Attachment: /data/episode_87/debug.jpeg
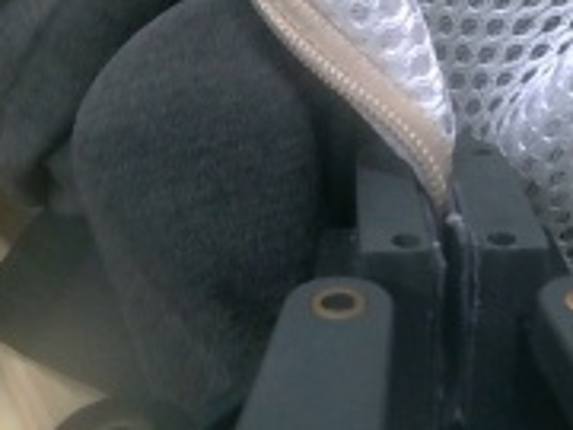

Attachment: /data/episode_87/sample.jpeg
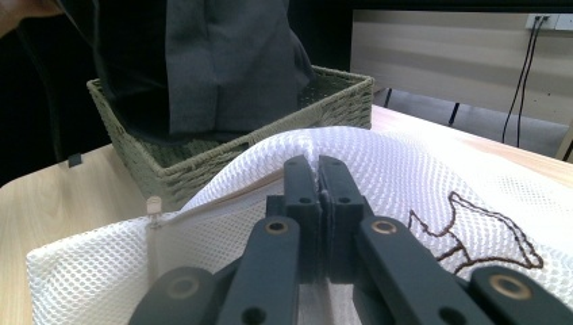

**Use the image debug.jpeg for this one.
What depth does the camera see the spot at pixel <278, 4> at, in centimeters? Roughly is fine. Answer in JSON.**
{"result_cm": 9}

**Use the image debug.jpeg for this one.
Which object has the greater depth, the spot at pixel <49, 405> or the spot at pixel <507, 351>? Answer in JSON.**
{"result": "spot at pixel <49, 405>"}

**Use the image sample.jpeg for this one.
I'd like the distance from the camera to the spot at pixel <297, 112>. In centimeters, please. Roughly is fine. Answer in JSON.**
{"result_cm": 29}

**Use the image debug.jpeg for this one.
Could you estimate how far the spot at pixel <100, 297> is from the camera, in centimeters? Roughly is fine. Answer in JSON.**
{"result_cm": 20}

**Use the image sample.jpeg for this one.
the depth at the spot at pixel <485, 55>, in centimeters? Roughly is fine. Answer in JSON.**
{"result_cm": 123}

